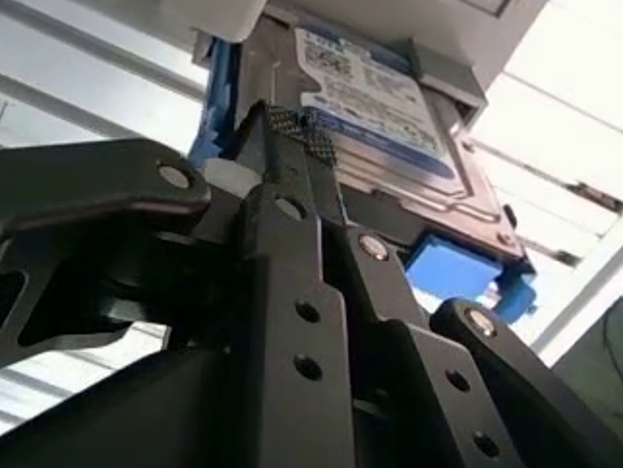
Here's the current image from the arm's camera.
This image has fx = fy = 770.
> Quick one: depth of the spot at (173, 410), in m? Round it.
~0.08 metres
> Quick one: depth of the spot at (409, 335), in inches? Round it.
~4 inches
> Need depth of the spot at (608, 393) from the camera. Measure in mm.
~1708 millimetres
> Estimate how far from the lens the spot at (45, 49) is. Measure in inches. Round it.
~14 inches
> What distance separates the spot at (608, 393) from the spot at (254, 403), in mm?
~1778 millimetres
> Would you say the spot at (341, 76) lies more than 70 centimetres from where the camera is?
No
